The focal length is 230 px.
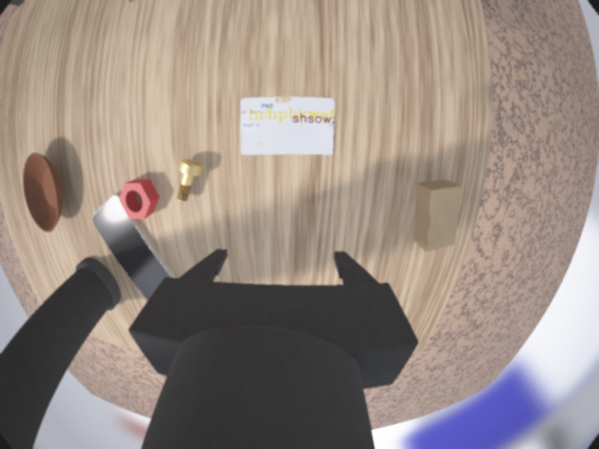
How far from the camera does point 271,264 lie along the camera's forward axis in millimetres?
247

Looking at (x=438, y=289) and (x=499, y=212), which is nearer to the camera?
(x=438, y=289)

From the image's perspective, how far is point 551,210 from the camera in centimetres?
125.3

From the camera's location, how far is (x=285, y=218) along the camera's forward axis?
0.228 metres

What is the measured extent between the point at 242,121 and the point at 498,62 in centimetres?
179.5

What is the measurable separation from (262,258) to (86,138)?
26.9 centimetres

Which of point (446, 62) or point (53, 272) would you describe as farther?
point (53, 272)

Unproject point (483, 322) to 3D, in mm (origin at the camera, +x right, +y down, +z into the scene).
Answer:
(1969, 1047, 1707)

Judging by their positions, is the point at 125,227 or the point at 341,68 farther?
the point at 125,227

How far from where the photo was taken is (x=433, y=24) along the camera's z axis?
0.149 m

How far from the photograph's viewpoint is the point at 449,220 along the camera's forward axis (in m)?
0.205

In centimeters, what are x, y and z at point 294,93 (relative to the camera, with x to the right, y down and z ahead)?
(-0.5, -11.9, 18.2)

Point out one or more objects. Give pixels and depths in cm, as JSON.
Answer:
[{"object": "phone", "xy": [130, 246], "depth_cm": 22.2}, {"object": "card", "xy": [286, 125], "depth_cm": 19.3}, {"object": "nut", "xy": [132, 200], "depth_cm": 20.1}, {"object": "box", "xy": [436, 214], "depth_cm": 20.1}, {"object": "bolt", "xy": [187, 177], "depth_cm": 18.9}, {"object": "bowl", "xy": [48, 192], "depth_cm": 18.6}]

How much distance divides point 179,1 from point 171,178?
0.200 metres

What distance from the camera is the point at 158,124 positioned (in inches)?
7.18

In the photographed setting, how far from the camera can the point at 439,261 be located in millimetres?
262

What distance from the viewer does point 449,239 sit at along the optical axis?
0.214 meters

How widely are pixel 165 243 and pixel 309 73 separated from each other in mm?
237
